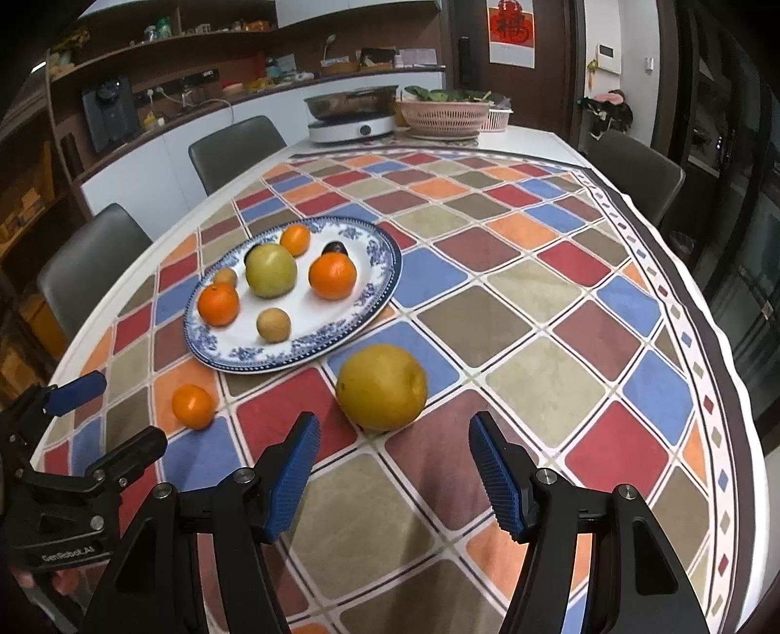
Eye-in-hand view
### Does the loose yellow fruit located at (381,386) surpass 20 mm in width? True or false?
True

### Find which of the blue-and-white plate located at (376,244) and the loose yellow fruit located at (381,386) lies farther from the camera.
The blue-and-white plate is farther.

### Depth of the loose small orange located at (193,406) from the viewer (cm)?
Its depth is about 16.3 cm.

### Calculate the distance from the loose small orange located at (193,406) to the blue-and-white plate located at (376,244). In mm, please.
Best guess: 214 mm.

